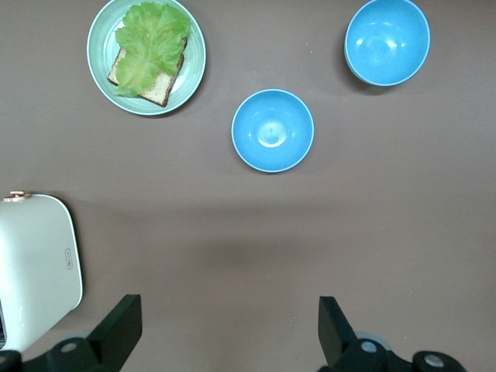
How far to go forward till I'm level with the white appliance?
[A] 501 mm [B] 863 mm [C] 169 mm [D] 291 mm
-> D
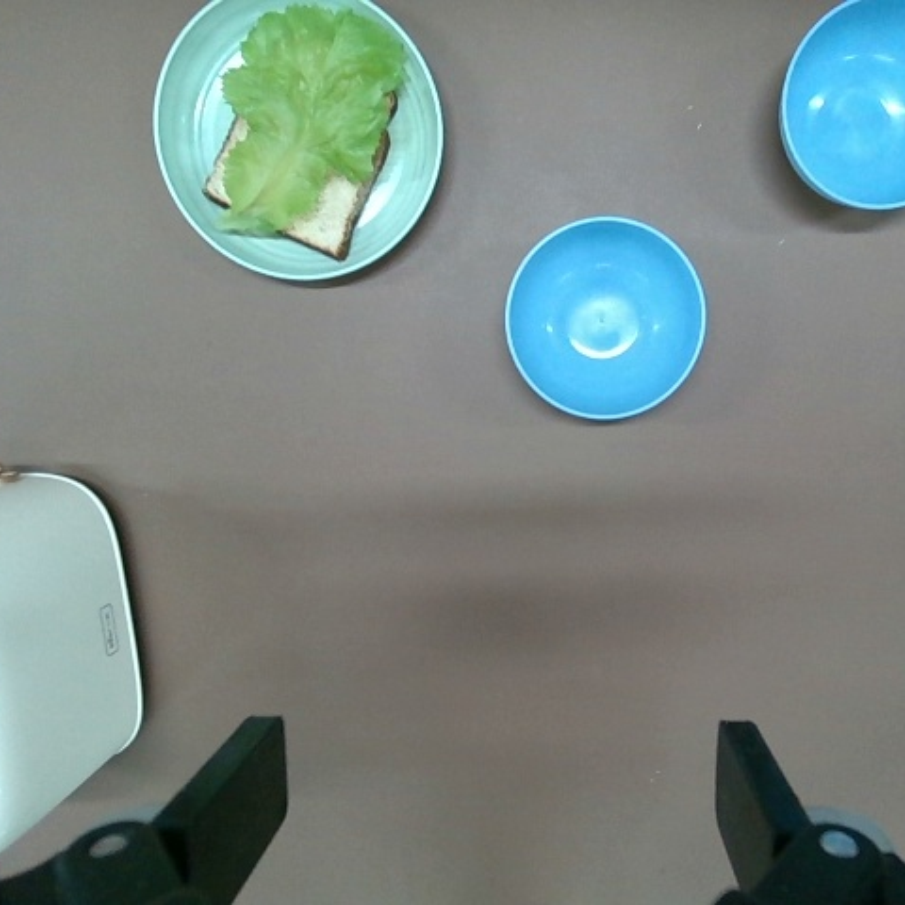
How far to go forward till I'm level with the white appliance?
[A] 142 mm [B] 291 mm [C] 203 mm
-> B
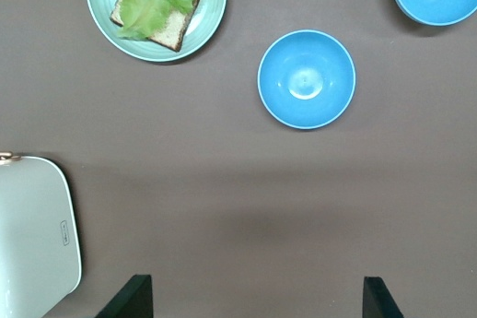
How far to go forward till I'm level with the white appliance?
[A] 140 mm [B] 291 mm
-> B
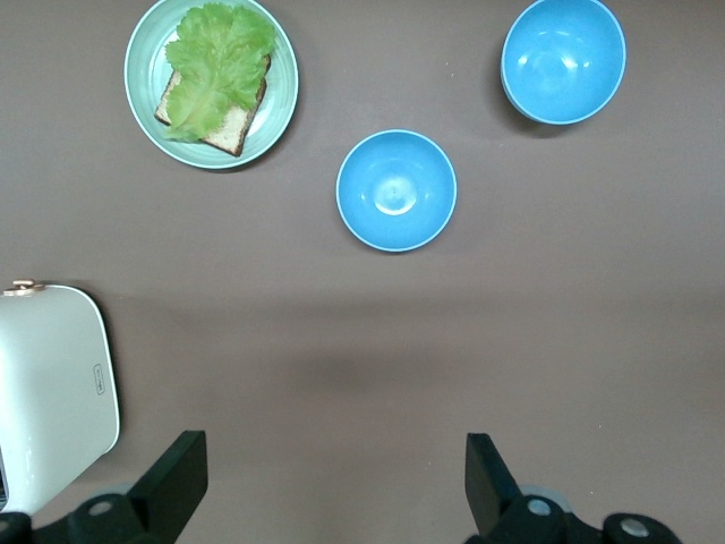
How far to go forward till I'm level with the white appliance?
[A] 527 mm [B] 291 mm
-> B
